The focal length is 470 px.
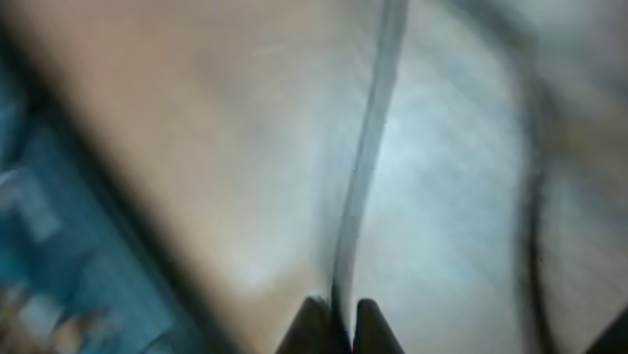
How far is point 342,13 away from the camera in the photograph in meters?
0.156

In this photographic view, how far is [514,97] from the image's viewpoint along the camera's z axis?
0.126 metres

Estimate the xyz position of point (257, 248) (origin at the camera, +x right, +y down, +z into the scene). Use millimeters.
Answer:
(-25, 32, 218)

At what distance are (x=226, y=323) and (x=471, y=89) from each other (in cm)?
17.8

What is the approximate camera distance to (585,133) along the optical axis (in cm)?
11.7

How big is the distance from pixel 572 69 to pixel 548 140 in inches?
0.79

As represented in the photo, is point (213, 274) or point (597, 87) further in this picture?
point (213, 274)

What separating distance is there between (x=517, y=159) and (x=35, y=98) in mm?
272

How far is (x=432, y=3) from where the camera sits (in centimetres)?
13.5

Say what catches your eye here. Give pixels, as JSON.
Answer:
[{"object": "single thin strand", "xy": [378, 110]}]

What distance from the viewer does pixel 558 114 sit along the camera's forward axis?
0.394 ft

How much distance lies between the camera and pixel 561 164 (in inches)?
4.86

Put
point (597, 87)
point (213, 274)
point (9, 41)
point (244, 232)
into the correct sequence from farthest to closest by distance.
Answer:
1. point (9, 41)
2. point (213, 274)
3. point (244, 232)
4. point (597, 87)

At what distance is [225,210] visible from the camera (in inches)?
8.85

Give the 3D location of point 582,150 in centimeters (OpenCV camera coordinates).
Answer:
(7.2, -0.7, 11.9)

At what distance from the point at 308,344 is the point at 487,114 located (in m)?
0.091

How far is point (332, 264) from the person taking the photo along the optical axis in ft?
0.631
